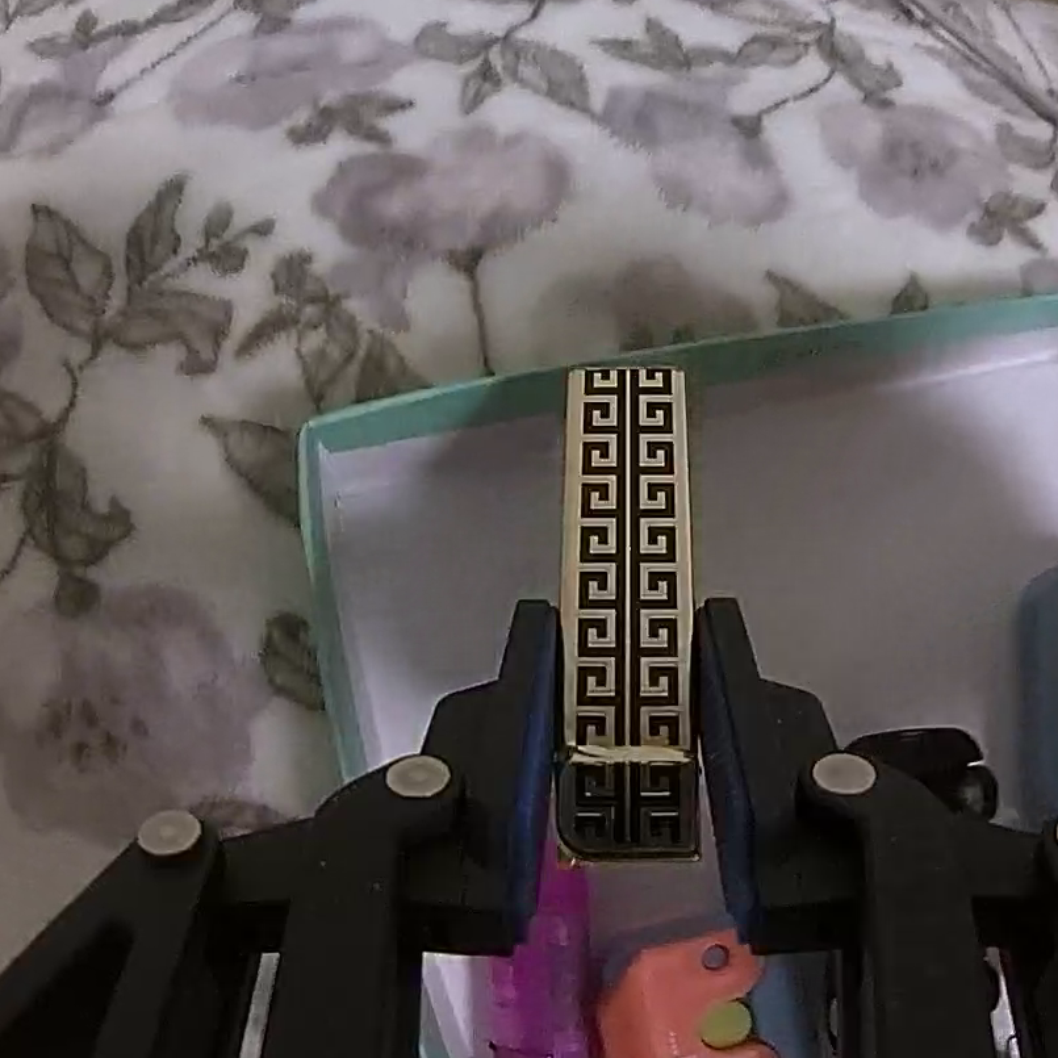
the gold-and-black patterned bar depth estimate - 102 mm.
object width the gold-and-black patterned bar - 19 mm.
the floral bedspread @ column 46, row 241 distance from lens - 183 mm.
